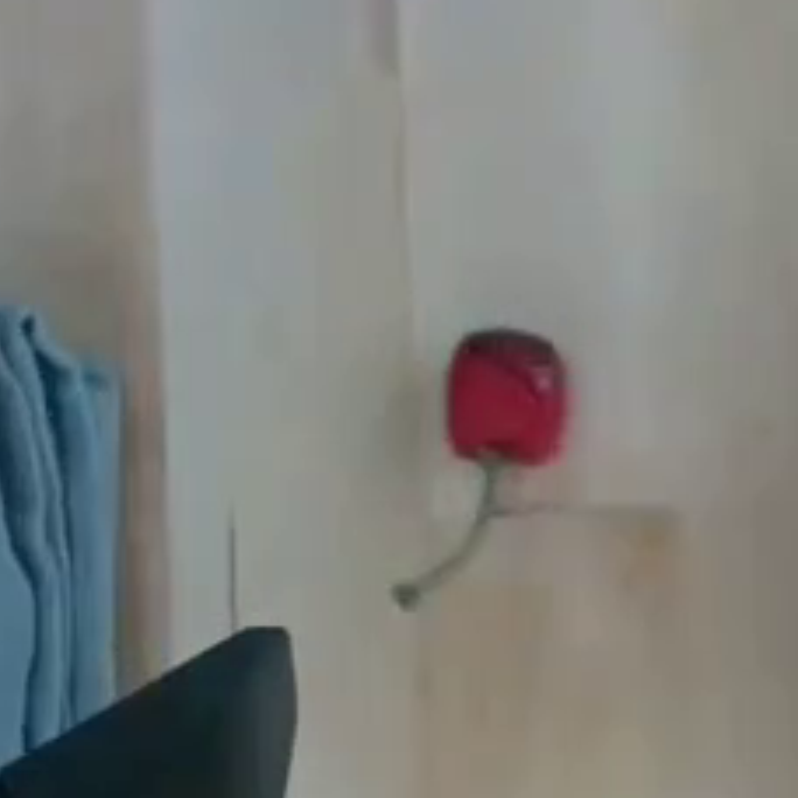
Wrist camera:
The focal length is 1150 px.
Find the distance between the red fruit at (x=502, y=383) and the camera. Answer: 18.0 centimeters
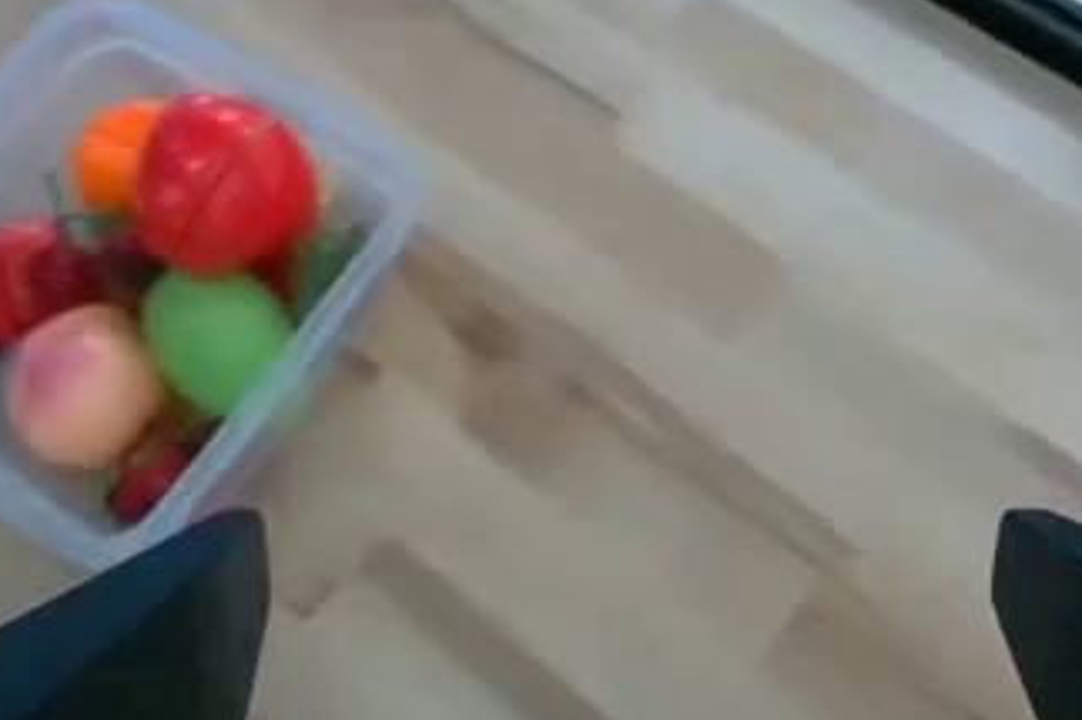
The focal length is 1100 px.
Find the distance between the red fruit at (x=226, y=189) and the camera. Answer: 35.5 centimeters
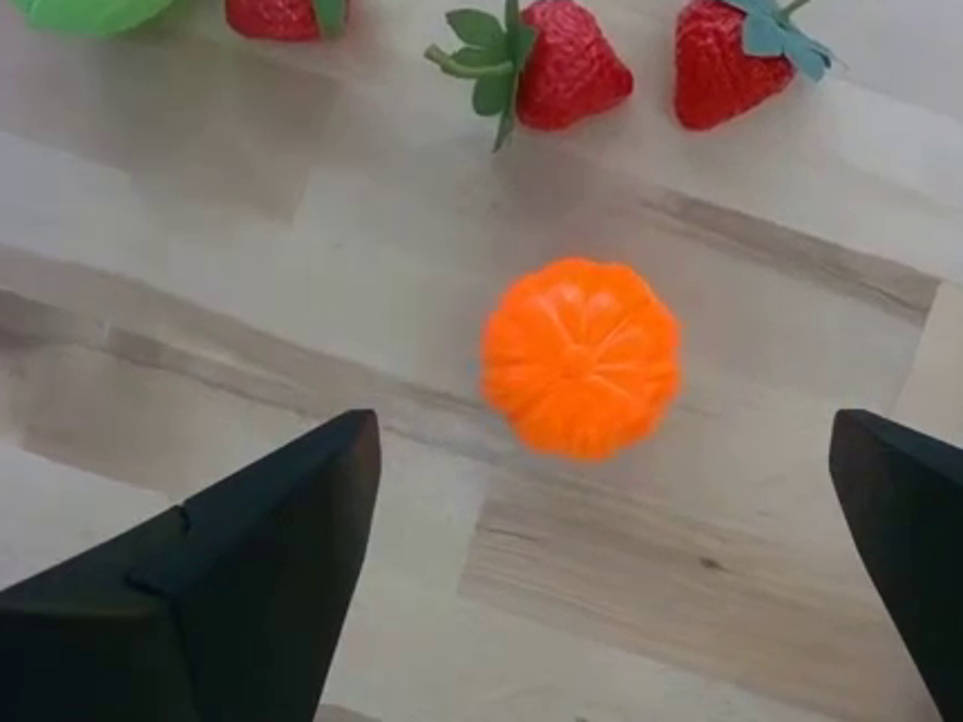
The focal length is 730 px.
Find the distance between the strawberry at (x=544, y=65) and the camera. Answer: 17.9 centimeters
